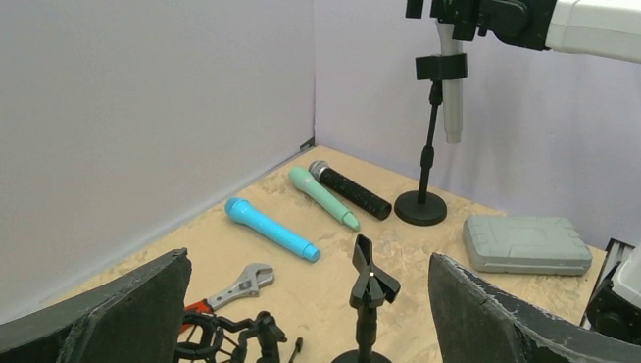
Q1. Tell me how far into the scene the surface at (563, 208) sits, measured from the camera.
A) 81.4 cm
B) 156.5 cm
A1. A) 81.4 cm

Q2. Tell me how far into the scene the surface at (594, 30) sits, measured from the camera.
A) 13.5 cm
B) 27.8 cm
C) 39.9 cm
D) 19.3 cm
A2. C) 39.9 cm

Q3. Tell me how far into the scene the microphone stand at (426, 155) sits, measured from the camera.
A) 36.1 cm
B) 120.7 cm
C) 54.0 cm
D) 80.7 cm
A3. D) 80.7 cm

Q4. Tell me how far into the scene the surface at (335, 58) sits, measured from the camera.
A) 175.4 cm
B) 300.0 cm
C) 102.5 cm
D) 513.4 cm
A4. C) 102.5 cm

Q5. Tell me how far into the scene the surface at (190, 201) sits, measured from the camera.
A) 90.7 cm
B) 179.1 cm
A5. A) 90.7 cm

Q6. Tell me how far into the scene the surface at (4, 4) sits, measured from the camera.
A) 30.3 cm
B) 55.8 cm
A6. B) 55.8 cm

